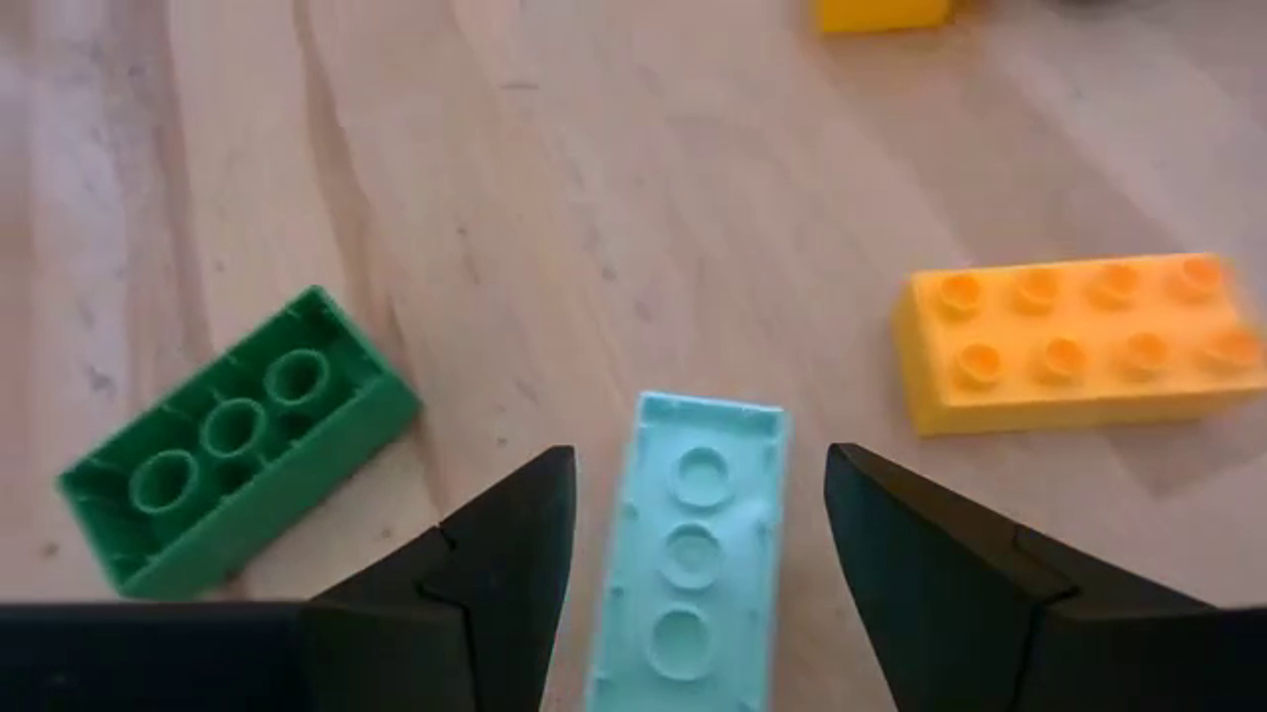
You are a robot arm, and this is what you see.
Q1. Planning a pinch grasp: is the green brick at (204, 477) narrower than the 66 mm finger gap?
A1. yep

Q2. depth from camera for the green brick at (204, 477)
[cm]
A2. 12.8 cm

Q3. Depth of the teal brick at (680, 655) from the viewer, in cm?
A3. 11.9 cm

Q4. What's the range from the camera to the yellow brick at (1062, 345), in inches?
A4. 5.1 in

